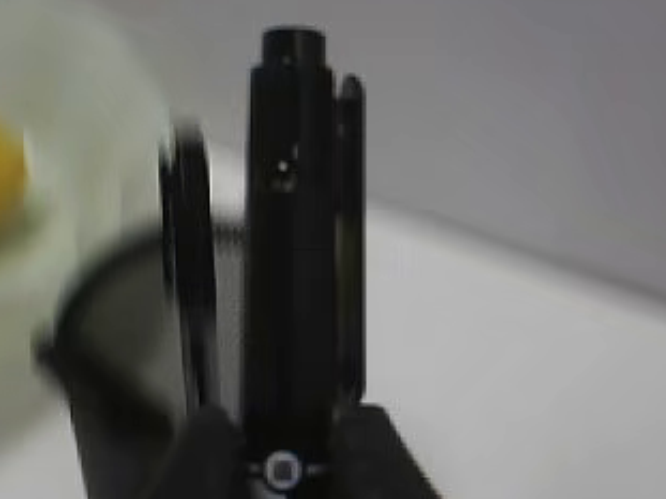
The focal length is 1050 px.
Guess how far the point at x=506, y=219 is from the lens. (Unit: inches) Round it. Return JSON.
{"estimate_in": 17}
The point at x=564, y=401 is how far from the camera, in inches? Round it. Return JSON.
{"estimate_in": 15}
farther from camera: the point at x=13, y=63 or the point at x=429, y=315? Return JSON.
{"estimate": "point at x=13, y=63"}
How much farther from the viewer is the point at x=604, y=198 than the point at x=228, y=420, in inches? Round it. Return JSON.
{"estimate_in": 12}
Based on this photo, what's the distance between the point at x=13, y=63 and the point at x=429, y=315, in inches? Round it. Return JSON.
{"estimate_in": 9}
